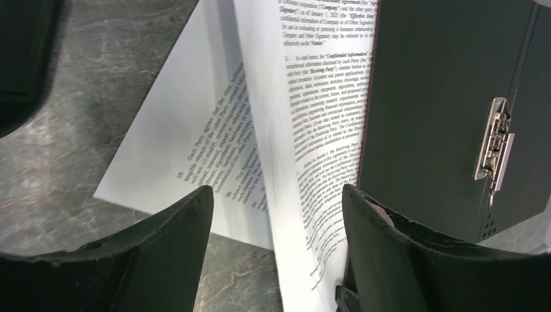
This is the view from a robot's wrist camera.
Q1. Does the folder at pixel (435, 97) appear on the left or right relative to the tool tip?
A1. Right

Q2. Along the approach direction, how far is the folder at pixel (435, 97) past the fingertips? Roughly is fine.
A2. 13 cm

